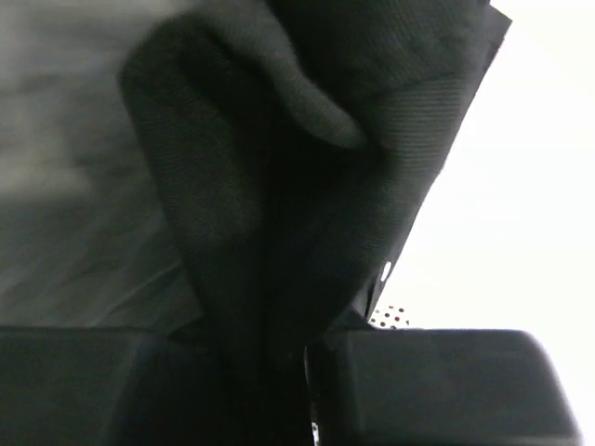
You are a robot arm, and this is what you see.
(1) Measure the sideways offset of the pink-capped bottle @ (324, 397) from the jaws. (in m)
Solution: This photo doesn't show any pink-capped bottle.
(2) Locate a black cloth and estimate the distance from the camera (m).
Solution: (307, 186), 0.076 meters
